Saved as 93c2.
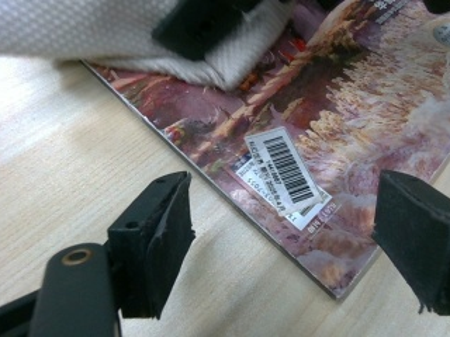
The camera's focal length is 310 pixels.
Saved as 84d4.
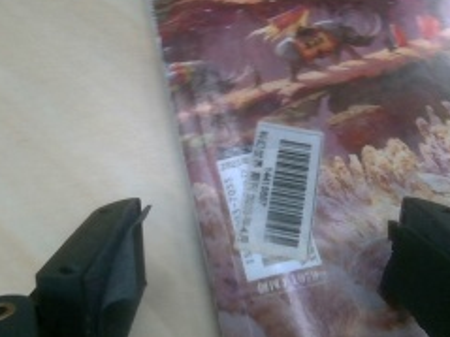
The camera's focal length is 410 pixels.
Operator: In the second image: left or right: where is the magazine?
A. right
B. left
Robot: A.
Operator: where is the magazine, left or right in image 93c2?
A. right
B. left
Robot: A.
